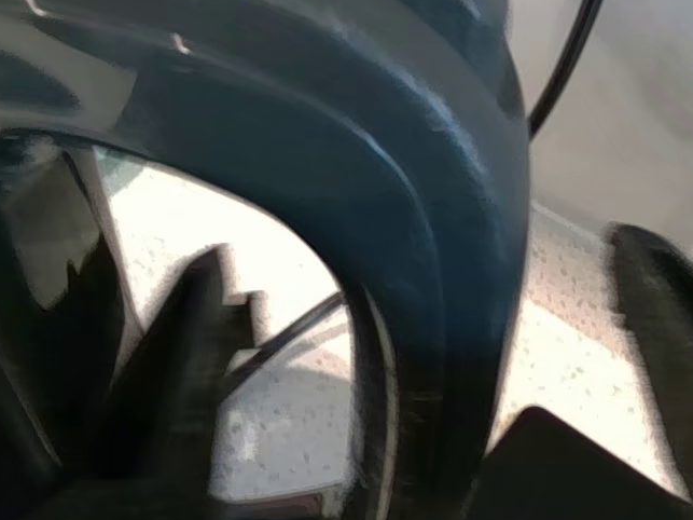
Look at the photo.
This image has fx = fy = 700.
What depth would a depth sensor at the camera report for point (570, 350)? 313 mm
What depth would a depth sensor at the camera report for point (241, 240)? 348 mm
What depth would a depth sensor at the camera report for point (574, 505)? 261 mm
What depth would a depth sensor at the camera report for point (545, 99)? 279 mm
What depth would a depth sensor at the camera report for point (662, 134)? 261 mm
